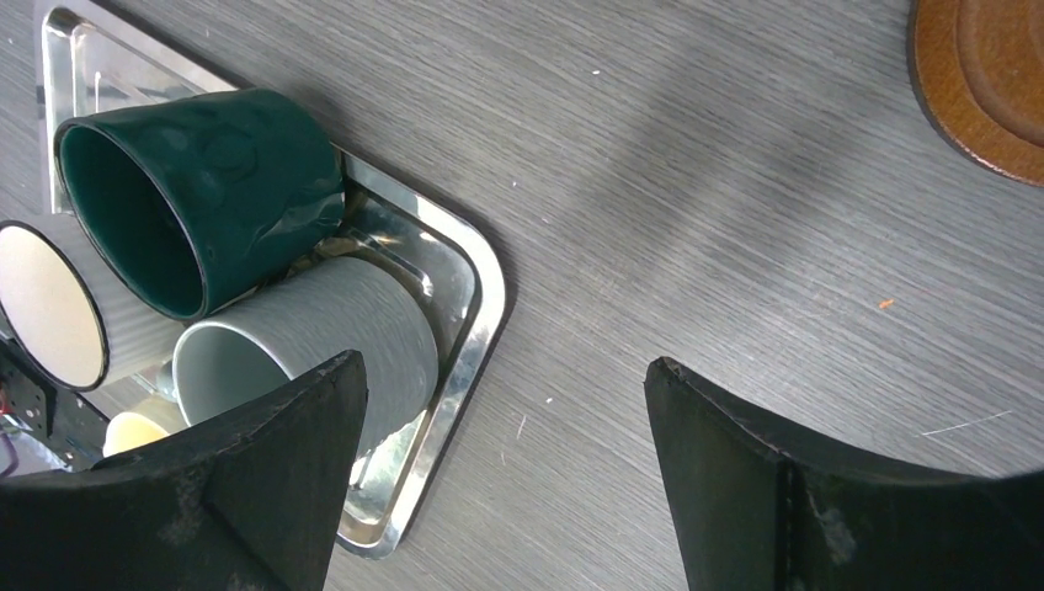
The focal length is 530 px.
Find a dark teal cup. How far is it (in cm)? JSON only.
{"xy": [201, 175], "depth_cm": 20.4}
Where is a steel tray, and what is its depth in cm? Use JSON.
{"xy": [106, 68], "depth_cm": 32.4}
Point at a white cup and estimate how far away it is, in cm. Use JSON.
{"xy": [339, 308], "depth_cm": 24.3}
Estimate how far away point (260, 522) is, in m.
0.087
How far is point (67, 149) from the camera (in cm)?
21.3
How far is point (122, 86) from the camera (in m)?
0.323
